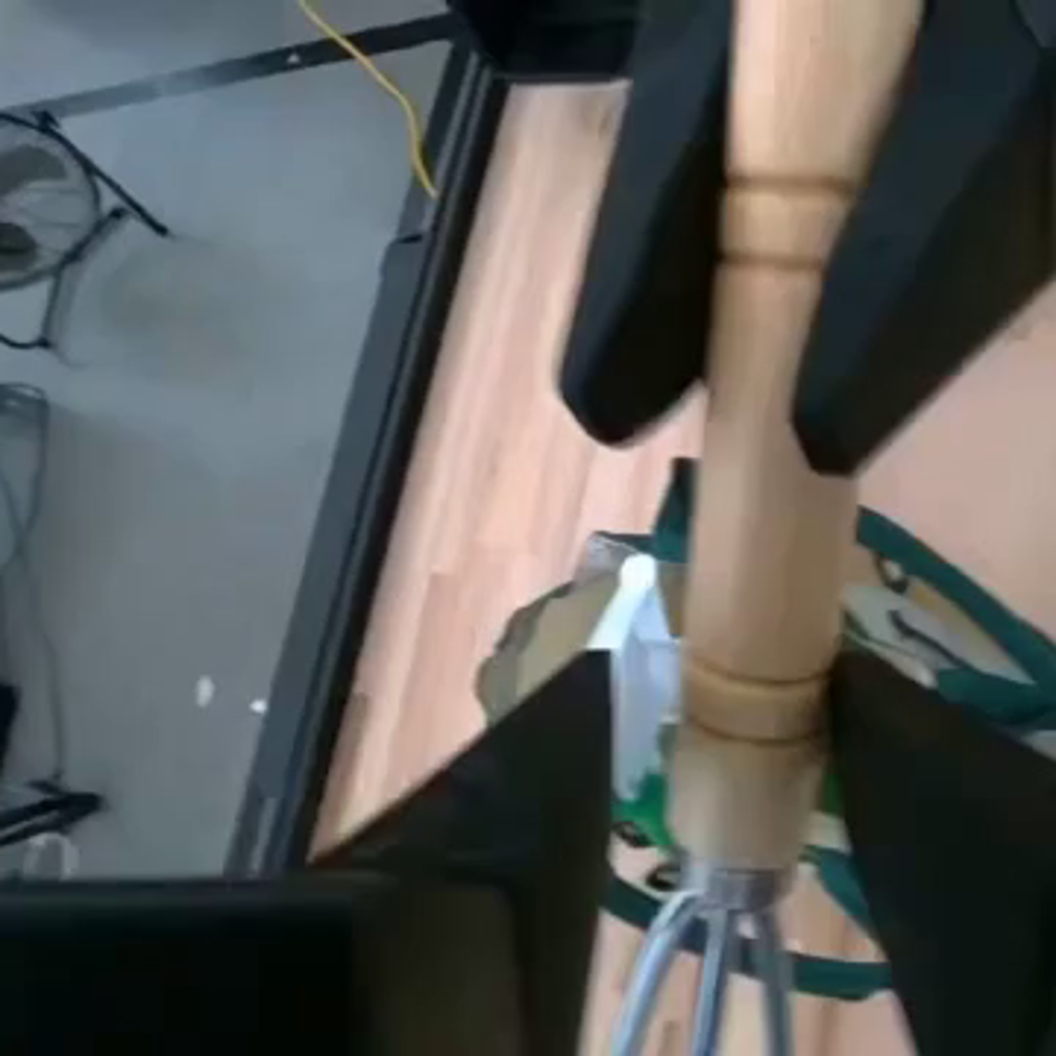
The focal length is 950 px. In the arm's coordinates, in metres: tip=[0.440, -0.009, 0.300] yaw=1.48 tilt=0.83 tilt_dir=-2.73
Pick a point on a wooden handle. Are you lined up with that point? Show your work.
Wooden handle: pixel (743, 635)
Where the gripper would land if lowered vertically: (729, 702)
Offset right in the picture ≈ 0.008 m
Offset up in the picture ≈ 0.004 m
Picture right, in the arm's axes = (cos(yaw), sin(yaw)) = (cos(1.48), sin(1.48)) = (0.091, 0.996)
Picture up, in the arm's axes = (-sin(yaw), cos(yaw)) = (-0.996, 0.091)
Move = offset right · picture right + offset up · picture up = 0.008 · (0.091, 0.996) + 0.004 · (-0.996, 0.091) = (-0.003, 0.008) m
Target = tip + move = (0.440, -0.009) + (-0.003, 0.008) = (0.437, -0.001) m
Distance to move = √((-0.003)² + 0.008²) = 0.009 m
Lined up (within 0.02 m)? 0.009 < 0.02, so yes
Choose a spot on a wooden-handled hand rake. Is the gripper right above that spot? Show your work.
Wooden-handled hand rake: pixel (758, 441)
Where the gripper would land if lowered vertically: (729, 702)
Offset right in the picture ≈ 0.014 m
Offset up in the picture ≈ 0.019 m
Picture right, in the arm's axes = (cos(yaw), sin(yaw)) = (cos(1.48), sin(1.48)) = (0.091, 0.996)
Picture up, in the arm's axes = (-sin(yaw), cos(yaw)) = (-0.996, 0.091)
Move = offset right · picture right + offset up · picture up = 0.014 · (0.091, 0.996) + 0.019 · (-0.996, 0.091) = (-0.018, 0.016) m
Target = tip + move = (0.440, -0.009) + (-0.018, 0.016) = (0.422, 0.007) m
Distance to move = √((-0.018)² + 0.016²) = 0.024 m
Lined up (within 0.02 m)? 0.024 ≥ 0.02, so no
